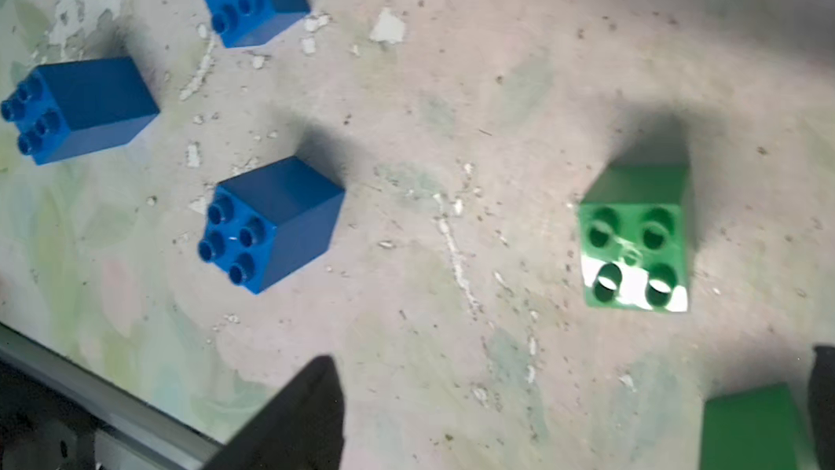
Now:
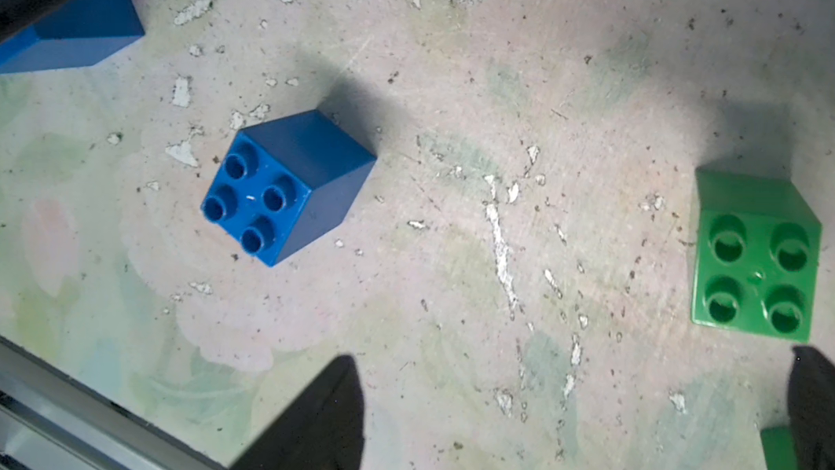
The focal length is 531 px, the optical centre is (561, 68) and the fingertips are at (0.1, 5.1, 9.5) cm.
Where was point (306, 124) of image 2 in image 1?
[284, 169]
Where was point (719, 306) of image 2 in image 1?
[604, 289]
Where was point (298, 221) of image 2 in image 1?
[275, 253]
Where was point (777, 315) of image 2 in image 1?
[651, 291]
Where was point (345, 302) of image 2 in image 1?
[340, 319]
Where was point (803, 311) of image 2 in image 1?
[675, 285]
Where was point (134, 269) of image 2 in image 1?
[181, 309]
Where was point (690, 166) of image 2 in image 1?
[600, 163]
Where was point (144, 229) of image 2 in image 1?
[183, 274]
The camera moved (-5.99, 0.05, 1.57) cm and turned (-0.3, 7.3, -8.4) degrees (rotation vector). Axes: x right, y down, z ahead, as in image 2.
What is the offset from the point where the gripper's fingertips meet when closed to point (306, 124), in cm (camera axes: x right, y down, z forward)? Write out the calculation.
Match in image 1: (284, 169)
Lens distortion: small
With the camera's turn undone = (284, 169) rotated by (0.3, -7.3, 8.4) degrees = (179, 124)
Parallax in x = 179 − 306 = -127 px
Pixels from centre = 179 − 561 = -382 px
Depth = (focal length × move right − pixels from centre × move ahead) / parallax = (531 × (-5.99) − (-382) × 1.57) / (-127) = (-3180.69 − (-599.74)) / (-127) = -2580.95 / (-127) = 20.3 cm
Right of the camera = (x − centre x) × depth / focal length = (306 − 561) × 20.3 / 531 = -9.7 cm
Down from the camera = (y − centre y) × depth / focal length = (124 − 68) × 20.3 / 531 = 2.1 cm
Offset = (right, down, depth) − fingertips = (-9.7, 2.1, 20.3) − (0.1, 5.1, 9.5) = (-9.8, -3.0, 10.8) cm
Between the fingers? no
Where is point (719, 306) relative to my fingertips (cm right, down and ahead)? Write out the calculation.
Match in image 1: (604, 289)
Lens distortion: small
With the camera's turn undone = (604, 289) rotated by (0.3, -7.3, 8.4) degrees = (504, 285)
Parallax in x = 504 − 719 = -215 px
Pixels from centre = 504 − 561 = -57 px
Depth = (focal length × move right − pixels from centre × move ahead) / parallax = (531 × (-5.99) − (-57) × 1.57) / (-215) = (-3180.69 − (-89.49)) / (-215) = -3091.2 / (-215) = 14.4 cm
Right of the camera ≈ 4.3 cm
Down from the camera ≈ 6.0 cm
Offset = (right, down, depth) − fingertips = (4.3, 6.0, 14.4) − (0.1, 5.1, 9.5) = (4.2, 0.9, 4.9) cm
Between the fingers? no
